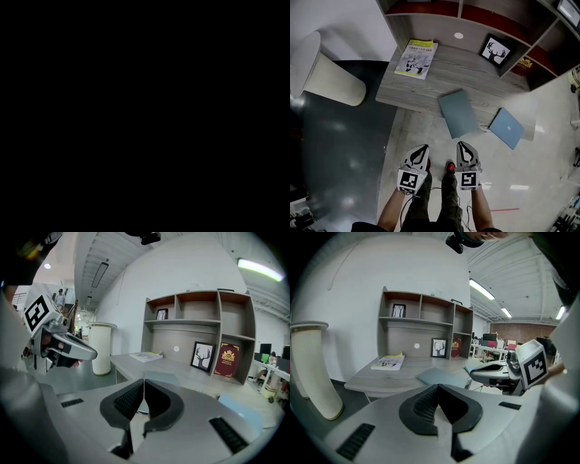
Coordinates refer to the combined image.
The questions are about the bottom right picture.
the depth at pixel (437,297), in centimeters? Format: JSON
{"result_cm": 49.9}
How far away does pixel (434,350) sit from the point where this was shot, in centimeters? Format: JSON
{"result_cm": 70.4}
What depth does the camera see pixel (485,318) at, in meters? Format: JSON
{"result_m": 4.039}
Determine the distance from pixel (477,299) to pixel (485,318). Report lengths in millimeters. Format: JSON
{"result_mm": 2250}
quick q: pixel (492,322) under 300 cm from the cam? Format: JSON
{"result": false}
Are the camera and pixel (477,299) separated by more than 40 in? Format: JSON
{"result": true}
